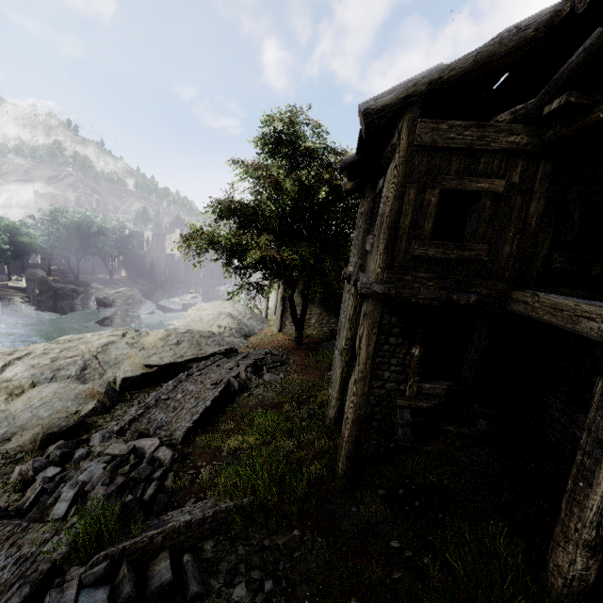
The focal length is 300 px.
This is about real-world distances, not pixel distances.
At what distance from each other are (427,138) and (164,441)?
31.6ft

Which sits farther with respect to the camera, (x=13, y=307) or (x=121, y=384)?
(x=13, y=307)

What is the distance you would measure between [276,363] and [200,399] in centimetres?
583

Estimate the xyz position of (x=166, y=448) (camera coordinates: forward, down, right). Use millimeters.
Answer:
(7742, 3786, -3472)

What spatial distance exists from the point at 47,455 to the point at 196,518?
5223 mm

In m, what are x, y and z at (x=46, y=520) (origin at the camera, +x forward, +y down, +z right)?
(5.52, 4.01, -4.67)

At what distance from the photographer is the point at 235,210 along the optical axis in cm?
1641

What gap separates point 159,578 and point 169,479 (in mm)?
2513

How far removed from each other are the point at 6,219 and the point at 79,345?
125 ft

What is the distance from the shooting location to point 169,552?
481 cm

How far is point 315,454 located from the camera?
290 inches

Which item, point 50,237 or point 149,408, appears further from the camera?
point 50,237

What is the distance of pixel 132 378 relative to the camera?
12430 millimetres

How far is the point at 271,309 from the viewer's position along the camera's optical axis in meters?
37.4

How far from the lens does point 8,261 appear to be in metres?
35.8

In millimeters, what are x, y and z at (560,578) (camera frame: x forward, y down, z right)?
(3604, 3305, 3091)

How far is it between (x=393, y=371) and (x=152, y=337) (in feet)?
45.7

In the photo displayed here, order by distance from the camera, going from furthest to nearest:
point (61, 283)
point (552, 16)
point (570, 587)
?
point (61, 283) > point (552, 16) > point (570, 587)

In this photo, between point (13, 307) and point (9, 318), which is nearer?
point (9, 318)

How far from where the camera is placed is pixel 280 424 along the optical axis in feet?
28.6

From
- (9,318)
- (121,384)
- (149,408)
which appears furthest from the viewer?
(9,318)

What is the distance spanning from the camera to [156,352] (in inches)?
579

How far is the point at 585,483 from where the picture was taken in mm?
3465
